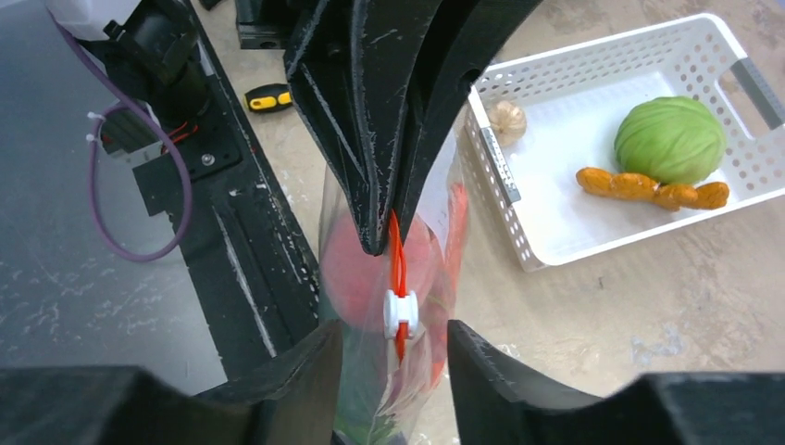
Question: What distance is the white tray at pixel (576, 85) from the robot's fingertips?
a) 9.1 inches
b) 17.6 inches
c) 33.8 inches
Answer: b) 17.6 inches

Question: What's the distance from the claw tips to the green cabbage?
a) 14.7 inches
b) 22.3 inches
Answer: a) 14.7 inches

